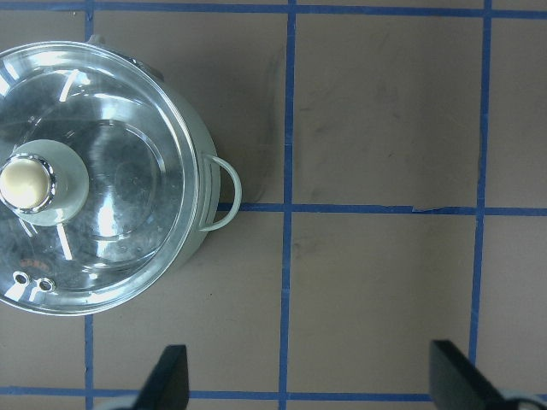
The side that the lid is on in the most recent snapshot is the left.
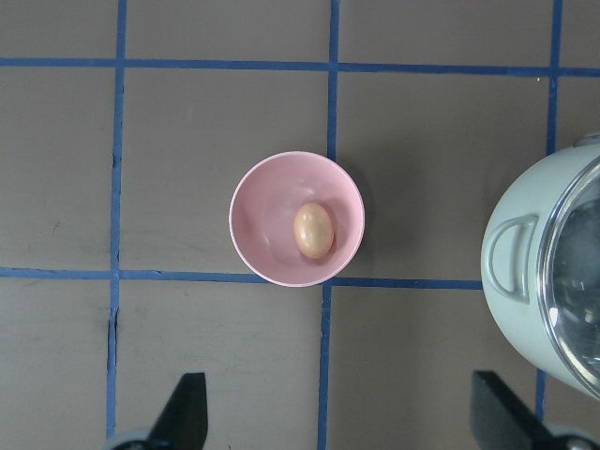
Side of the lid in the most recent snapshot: right.
